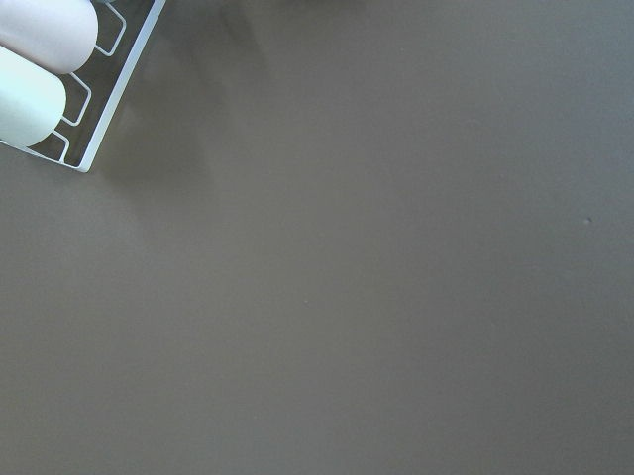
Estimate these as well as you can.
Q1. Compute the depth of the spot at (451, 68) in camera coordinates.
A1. Roughly 44.6 cm.

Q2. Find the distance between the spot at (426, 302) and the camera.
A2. Roughly 41.0 cm.

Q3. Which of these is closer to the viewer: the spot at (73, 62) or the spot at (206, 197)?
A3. The spot at (73, 62).

